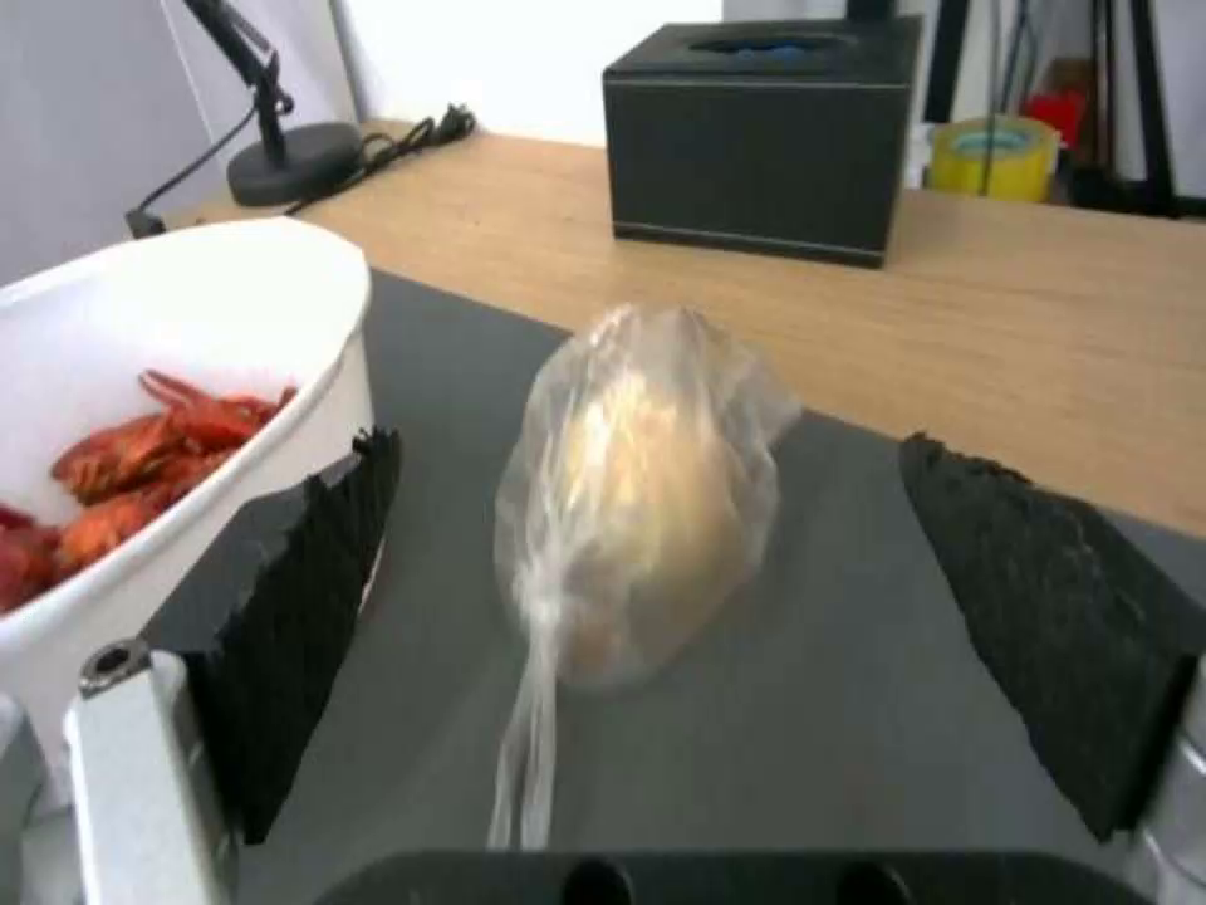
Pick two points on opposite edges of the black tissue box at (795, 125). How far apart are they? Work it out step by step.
Physical span ≈ 20.5 cm
Endpoints: (604, 103), (904, 138)
Span in the image = √((904 − 604)² + (138 − 103)²) = 302 px
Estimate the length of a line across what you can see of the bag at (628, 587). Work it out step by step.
Physical span ≈ 10.0 cm
Endpoints: (493, 552), (717, 611)
Span in the image = √((717 − 493)² + (611 − 552)²) = 232 px
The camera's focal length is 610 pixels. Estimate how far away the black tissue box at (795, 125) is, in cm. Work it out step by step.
Distance = focal length × physical span / span in the image = 610 × 20.5 / 302 = 41.4 cm
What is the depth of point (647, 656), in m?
0.230
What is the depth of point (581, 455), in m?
0.222
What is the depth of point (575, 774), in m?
0.207
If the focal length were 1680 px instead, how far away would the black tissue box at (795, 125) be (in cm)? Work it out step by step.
Distance = focal length × physical span / span in the image = 1680 × 20.5 / 302 = 114.0 cm
